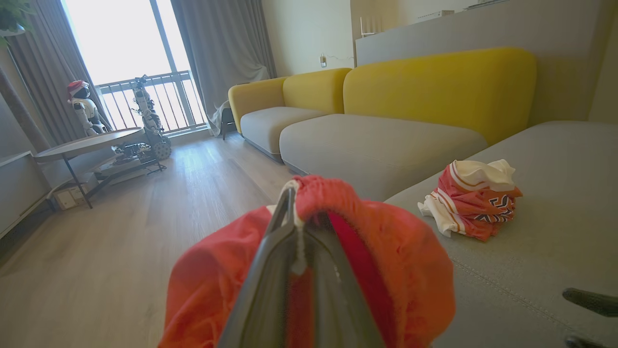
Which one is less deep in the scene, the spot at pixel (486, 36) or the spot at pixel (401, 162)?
spot at pixel (401, 162)
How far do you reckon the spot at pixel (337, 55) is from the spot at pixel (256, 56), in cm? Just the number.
173.2
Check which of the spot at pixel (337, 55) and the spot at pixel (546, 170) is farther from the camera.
spot at pixel (337, 55)
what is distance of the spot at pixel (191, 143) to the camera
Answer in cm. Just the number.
334.1
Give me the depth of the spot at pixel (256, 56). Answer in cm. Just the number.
349.7
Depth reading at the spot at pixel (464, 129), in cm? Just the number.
101.7
